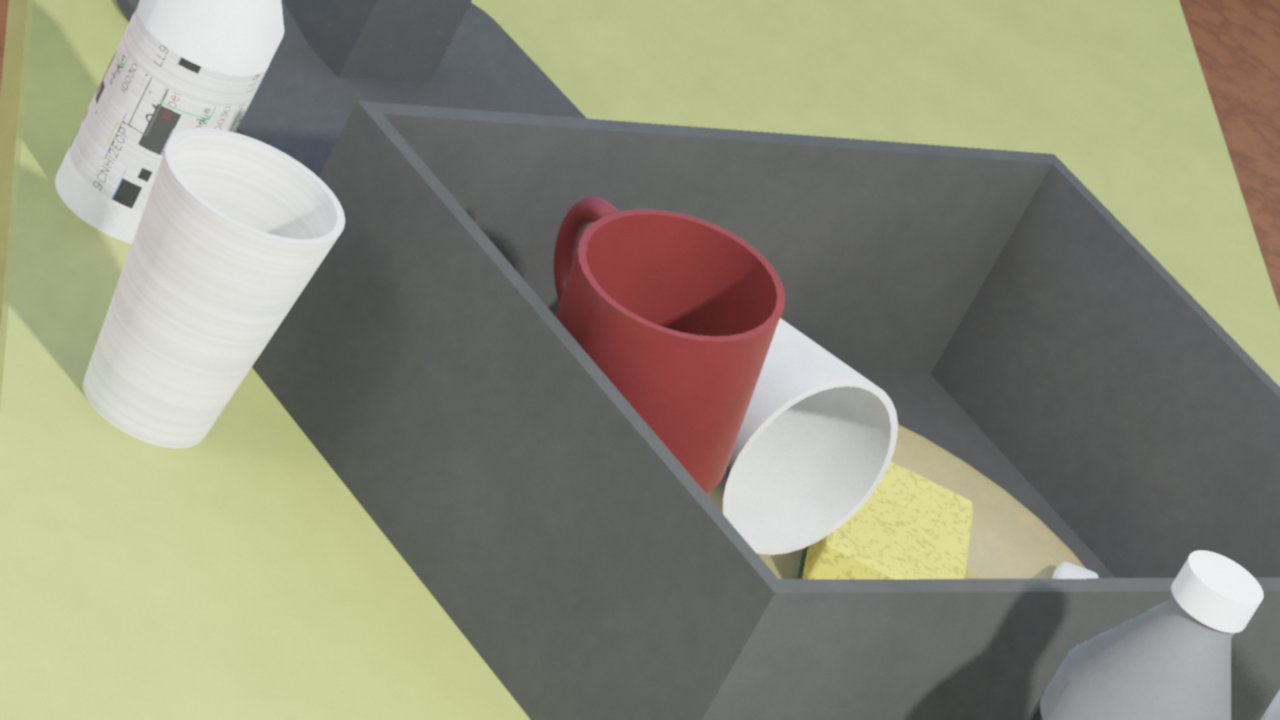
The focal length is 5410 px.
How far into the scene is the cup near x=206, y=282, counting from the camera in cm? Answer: Approximately 202 cm.
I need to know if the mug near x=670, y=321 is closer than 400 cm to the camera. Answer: Yes.
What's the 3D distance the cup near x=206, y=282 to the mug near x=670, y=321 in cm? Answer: Approximately 19 cm.
